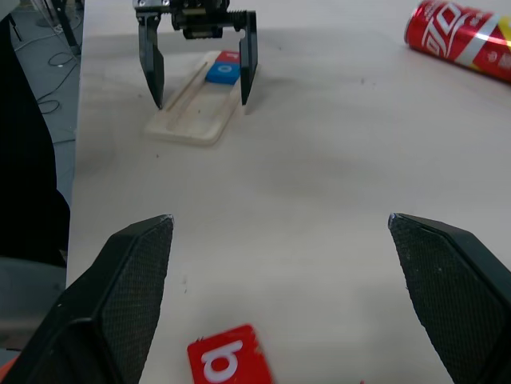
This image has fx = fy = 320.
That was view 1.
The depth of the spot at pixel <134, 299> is 3 inches.
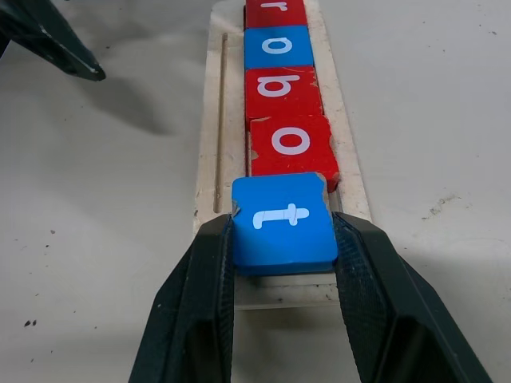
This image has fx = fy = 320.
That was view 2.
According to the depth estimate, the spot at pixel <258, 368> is 3 inches from the camera.
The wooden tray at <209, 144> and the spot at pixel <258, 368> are 3 inches apart.
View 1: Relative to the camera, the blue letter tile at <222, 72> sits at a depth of 13 inches.
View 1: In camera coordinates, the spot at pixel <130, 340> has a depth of 3 inches.
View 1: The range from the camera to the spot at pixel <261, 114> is 11 inches.
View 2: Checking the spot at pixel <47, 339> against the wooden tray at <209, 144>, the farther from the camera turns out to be the wooden tray at <209, 144>.
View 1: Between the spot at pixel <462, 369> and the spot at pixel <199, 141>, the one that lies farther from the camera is the spot at pixel <199, 141>.
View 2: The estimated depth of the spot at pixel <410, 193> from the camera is 4 inches.
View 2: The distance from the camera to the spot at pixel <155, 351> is 2 inches.
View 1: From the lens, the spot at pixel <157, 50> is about 11 inches away.
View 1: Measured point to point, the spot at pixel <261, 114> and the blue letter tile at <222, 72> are 3 inches apart.
